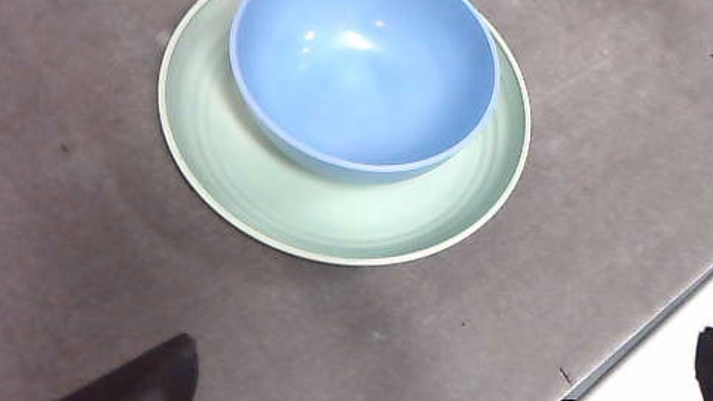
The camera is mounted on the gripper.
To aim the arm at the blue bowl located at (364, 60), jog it 51 mm to the left and 2 mm up.
